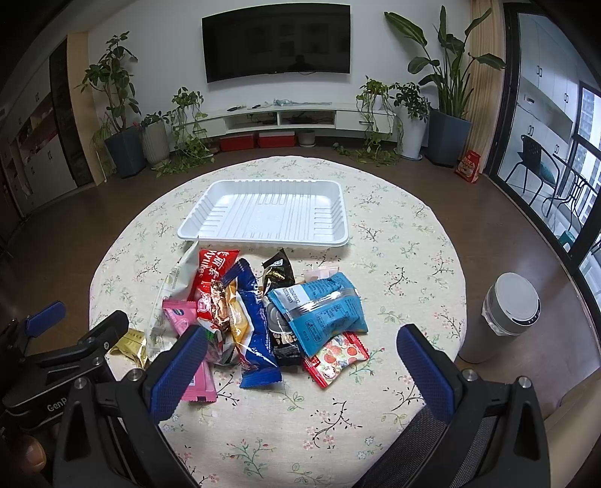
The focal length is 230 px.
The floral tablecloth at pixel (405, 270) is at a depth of 32 centimeters.
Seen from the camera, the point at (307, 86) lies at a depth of 171 centimeters.
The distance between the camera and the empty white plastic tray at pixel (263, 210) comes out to 43 centimeters.
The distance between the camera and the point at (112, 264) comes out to 34 centimeters.
